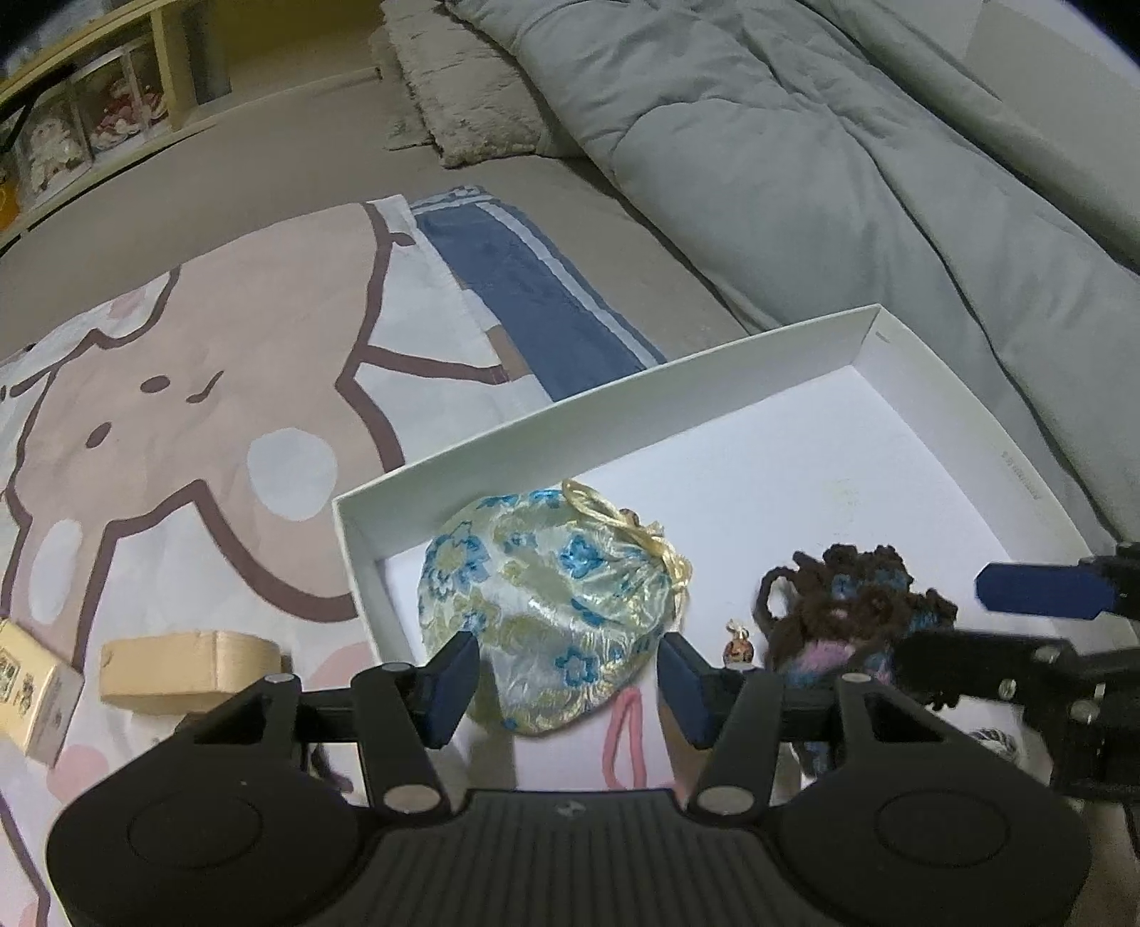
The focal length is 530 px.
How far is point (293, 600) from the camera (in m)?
0.20
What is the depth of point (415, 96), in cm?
44.7
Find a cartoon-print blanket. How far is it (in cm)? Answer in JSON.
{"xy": [184, 433], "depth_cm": 24.2}
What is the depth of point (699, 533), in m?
0.23
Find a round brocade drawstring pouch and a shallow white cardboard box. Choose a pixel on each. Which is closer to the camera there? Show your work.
Round brocade drawstring pouch: pixel (568, 590), depth ~ 18.1 cm
Shallow white cardboard box: pixel (809, 436), depth ~ 26.3 cm
Compare the depths: 18.1 < 26.3
Closer to the camera: round brocade drawstring pouch
